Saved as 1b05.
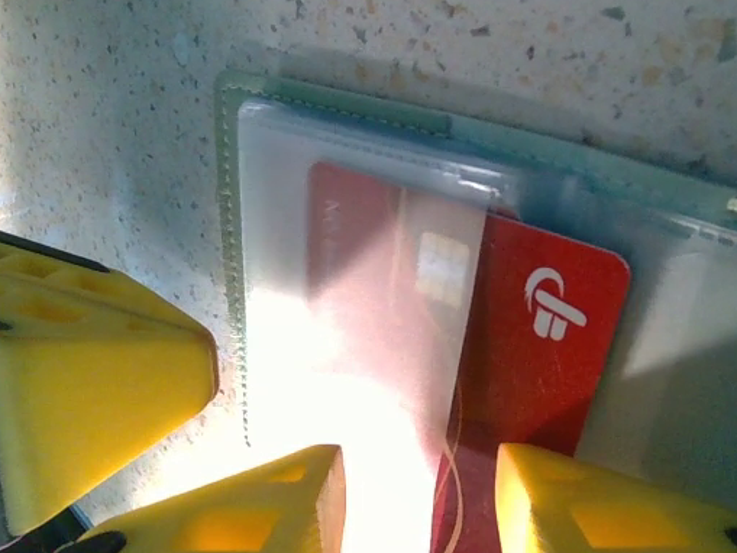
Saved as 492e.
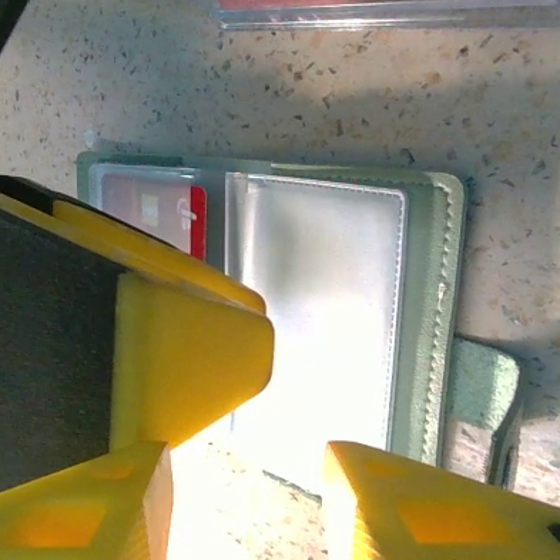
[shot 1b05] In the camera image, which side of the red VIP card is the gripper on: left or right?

Left

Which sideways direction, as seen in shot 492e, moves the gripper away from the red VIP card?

Right

